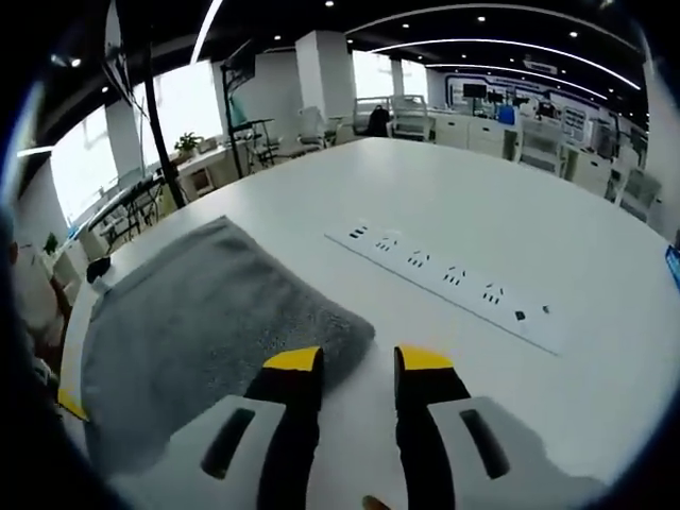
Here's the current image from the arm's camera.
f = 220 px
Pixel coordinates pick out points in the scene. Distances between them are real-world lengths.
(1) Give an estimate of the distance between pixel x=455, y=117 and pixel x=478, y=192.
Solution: Approximately 2.227 m
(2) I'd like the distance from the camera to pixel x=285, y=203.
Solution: Approximately 0.383 m
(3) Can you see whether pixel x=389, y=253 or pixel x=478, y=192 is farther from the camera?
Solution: Pixel x=478, y=192
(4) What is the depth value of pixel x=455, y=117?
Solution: Approximately 1.933 m
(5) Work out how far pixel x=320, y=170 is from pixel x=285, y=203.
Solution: Approximately 0.186 m
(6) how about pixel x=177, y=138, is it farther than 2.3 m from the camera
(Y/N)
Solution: Y
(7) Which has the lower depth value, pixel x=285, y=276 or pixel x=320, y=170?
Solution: Pixel x=285, y=276
